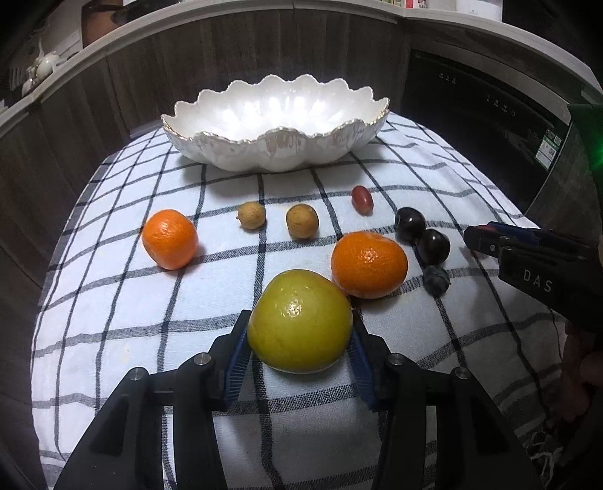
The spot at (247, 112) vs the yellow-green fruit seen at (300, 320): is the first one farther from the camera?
yes
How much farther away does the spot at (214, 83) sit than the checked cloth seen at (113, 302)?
15.4 in
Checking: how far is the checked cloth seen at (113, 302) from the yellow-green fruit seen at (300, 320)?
6.2 in
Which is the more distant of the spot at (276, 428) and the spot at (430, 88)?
the spot at (430, 88)
